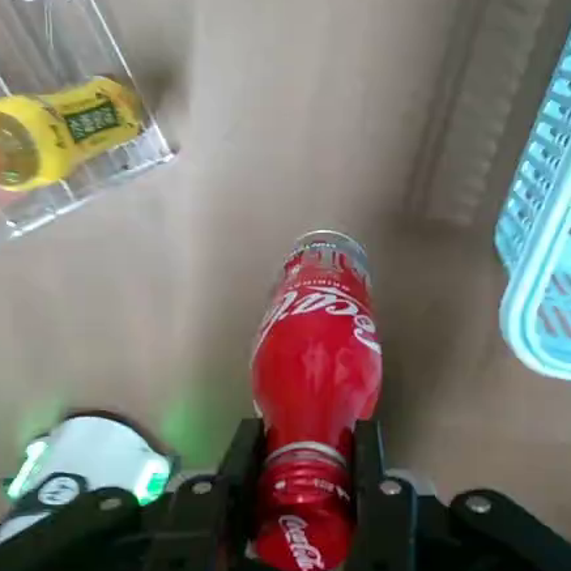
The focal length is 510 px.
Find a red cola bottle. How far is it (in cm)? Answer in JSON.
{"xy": [316, 359], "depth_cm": 16.9}
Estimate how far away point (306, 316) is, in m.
0.185
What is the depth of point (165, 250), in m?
0.565
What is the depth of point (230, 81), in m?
0.486
